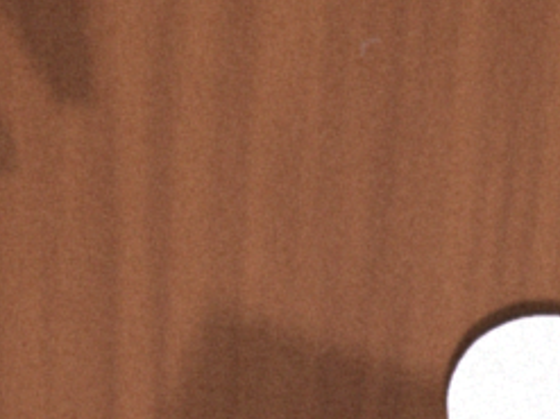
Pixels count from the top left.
- distance between the coin located at 540,399 and the spot at 223,189: 4.6cm
- the spot at 75,248 to the spot at 218,32 straight line: 3.1cm
- distance camera to the spot at 218,32: 10.9cm
- the spot at 223,189 range from camera: 11.4cm
